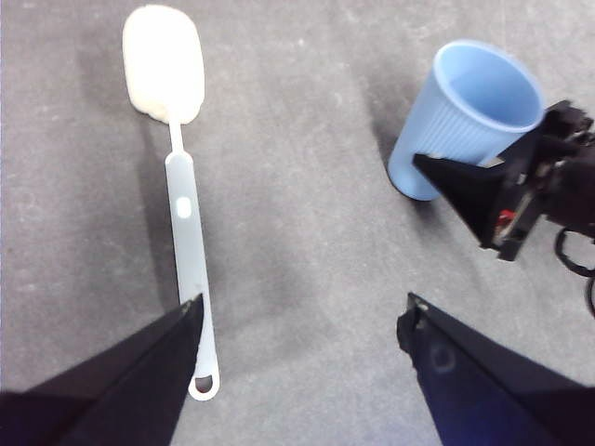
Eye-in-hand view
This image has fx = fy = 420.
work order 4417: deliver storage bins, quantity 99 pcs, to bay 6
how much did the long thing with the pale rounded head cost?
can't tell, there's nothing in the photo that shows its price.

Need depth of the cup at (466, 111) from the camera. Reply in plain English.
Estimated at 27.6cm.

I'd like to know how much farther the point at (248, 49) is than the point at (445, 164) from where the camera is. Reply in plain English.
Around 7.9cm, I think.

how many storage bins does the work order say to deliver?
99 pcs

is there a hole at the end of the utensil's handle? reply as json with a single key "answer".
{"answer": "yes"}

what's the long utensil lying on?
it's lying on a grey, speckled surface.

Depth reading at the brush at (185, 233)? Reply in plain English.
Around 28.4cm.

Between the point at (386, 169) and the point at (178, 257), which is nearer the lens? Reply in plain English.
The point at (178, 257) is closer to the camera.

